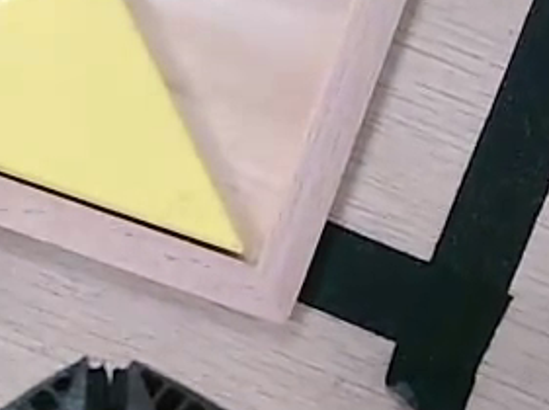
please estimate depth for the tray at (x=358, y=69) about 7.6 inches
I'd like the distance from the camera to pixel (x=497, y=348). about 7.9 inches
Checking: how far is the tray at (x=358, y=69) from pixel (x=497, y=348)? about 2.7 inches
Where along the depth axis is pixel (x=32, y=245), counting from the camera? about 7.4 inches
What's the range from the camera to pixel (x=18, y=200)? about 7.1 inches
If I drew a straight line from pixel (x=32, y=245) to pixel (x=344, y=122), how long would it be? about 2.8 inches
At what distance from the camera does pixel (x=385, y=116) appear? about 7.8 inches
